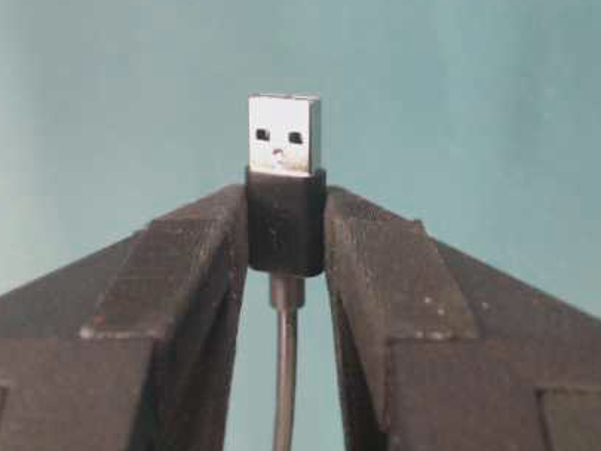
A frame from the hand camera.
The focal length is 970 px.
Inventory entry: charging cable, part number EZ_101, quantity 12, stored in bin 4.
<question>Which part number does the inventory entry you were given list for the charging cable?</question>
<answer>EZ_101</answer>
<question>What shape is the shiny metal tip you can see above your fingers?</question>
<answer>Rectangular</answer>
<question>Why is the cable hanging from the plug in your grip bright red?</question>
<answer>The cable isn't bright red; it's a dark greyish colour.</answer>
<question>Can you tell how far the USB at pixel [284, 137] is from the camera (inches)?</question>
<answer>6 in or so.</answer>
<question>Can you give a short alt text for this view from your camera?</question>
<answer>Gripper holding a USB plug</answer>
